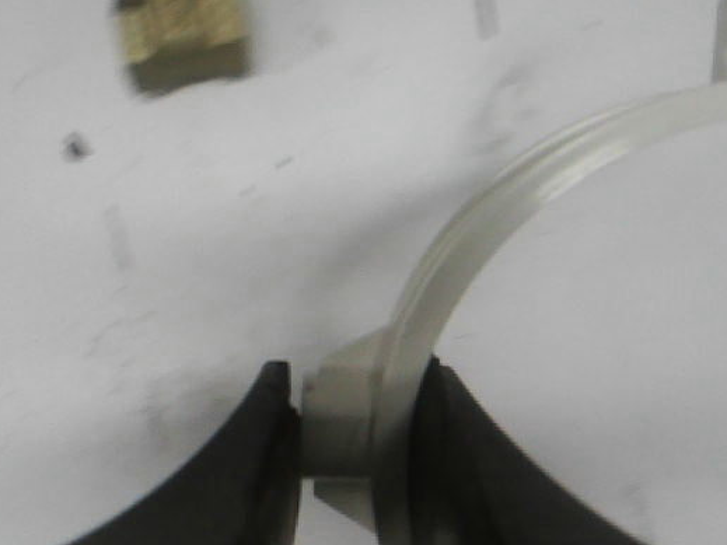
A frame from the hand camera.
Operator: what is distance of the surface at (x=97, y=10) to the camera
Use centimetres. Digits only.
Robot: 20.8
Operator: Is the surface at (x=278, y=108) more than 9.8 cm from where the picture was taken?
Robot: Yes.
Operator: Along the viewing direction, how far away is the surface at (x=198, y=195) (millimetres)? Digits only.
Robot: 210
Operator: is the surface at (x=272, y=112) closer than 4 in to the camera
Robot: No.
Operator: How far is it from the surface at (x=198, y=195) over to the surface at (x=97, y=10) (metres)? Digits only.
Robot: 0.064
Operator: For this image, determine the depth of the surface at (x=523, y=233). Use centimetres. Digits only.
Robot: 21.9
